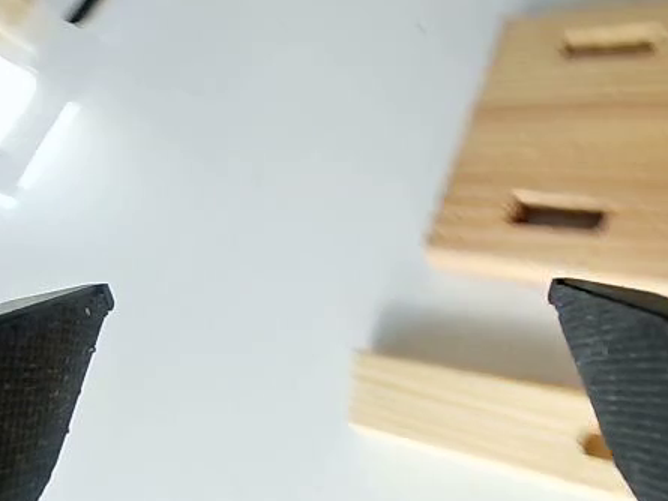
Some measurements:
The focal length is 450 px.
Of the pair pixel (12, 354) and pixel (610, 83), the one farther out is pixel (610, 83).
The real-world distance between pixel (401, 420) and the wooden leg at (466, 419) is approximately 26 mm.
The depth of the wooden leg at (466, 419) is 178 mm.
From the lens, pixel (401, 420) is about 190 mm away.
